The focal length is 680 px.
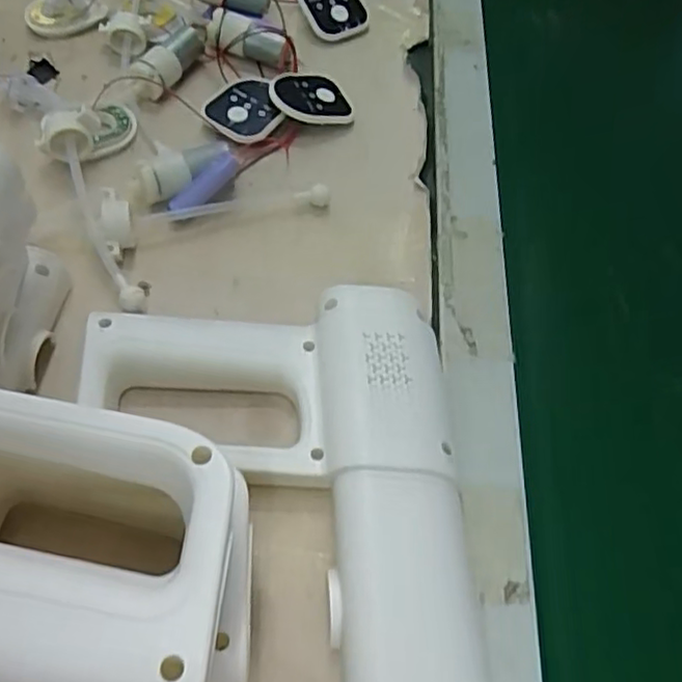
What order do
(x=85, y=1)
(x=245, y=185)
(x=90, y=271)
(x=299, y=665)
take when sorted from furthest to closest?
1. (x=85, y=1)
2. (x=245, y=185)
3. (x=90, y=271)
4. (x=299, y=665)

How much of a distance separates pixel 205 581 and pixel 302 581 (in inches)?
4.38

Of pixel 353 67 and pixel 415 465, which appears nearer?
pixel 415 465

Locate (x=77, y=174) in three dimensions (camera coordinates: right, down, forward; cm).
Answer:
(-15.7, -9.9, 39.5)

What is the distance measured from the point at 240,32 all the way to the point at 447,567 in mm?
367

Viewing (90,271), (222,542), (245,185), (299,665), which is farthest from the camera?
(245,185)

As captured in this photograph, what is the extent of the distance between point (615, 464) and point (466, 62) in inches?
28.58

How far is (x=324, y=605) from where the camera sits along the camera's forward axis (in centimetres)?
31.1

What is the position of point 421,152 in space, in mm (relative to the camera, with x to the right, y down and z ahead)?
(53, -124, 448)

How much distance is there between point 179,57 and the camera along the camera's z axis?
448mm

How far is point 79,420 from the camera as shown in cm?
22.7

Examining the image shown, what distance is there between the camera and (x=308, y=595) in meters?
0.313

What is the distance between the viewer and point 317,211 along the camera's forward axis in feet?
1.397

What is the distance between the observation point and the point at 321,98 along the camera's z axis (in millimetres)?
452

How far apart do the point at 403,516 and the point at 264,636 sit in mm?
81

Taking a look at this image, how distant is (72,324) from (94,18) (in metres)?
0.256

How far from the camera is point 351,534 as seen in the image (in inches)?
12.41

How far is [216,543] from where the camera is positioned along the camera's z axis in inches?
8.42

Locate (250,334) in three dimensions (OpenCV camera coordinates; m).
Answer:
(-0.047, -0.003, 0.354)

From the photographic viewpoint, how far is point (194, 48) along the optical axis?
46.7 centimetres

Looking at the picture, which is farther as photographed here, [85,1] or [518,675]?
[85,1]

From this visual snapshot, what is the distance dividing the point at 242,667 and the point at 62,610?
0.087 metres
